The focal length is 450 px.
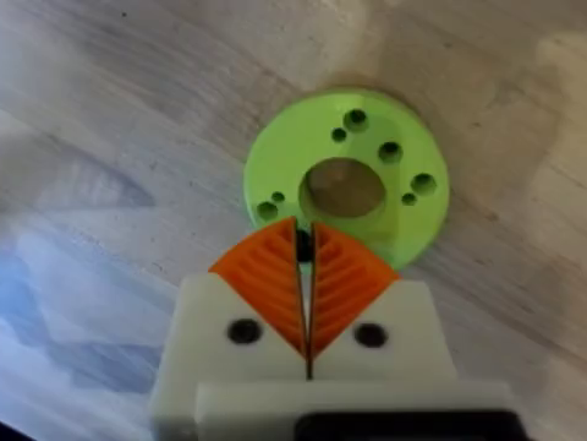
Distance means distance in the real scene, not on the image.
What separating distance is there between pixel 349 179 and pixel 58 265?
0.185m

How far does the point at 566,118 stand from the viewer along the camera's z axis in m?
0.177

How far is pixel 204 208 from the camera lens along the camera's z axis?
0.759 feet

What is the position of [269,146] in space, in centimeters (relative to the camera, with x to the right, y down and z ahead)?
(-1.0, -3.1, 18.8)

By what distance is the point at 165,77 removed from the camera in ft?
0.666

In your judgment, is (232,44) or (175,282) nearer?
(232,44)

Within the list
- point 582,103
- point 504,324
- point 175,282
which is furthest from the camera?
point 175,282

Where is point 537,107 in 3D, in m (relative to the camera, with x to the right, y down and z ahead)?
(0.098, -0.046, 0.177)

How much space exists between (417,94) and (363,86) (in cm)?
2.3

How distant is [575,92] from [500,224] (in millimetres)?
63

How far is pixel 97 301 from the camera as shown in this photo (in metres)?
0.279

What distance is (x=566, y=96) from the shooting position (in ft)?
0.569

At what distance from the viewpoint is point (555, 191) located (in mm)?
192

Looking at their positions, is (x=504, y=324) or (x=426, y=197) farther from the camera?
(x=504, y=324)

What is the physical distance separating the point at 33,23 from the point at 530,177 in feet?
0.760

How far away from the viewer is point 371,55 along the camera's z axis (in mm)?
181

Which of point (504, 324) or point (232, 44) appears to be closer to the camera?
point (232, 44)

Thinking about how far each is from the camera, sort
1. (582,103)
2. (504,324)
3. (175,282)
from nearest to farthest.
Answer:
(582,103), (504,324), (175,282)

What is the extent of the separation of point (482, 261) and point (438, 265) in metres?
0.020

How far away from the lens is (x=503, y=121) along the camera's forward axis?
183 mm

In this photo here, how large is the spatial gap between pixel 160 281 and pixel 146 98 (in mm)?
105

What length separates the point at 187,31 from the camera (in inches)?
7.53

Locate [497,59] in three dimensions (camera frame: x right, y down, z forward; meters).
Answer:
(0.079, -0.063, 0.172)
